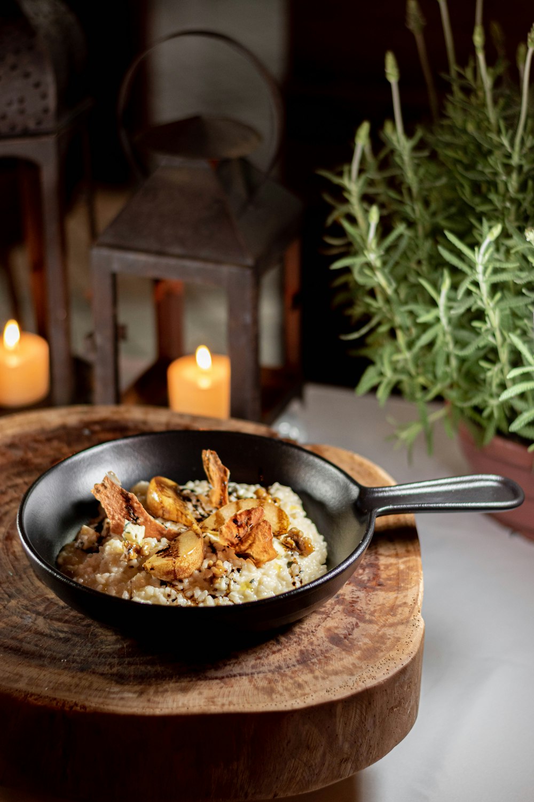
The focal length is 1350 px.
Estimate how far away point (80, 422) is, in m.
0.99
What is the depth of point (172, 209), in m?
1.01
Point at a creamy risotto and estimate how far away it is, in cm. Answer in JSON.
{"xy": [195, 543], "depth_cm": 76.8}
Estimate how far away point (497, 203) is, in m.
0.92
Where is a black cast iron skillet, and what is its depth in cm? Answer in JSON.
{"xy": [249, 467], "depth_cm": 88.5}
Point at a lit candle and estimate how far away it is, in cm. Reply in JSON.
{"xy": [200, 384], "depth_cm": 112.3}
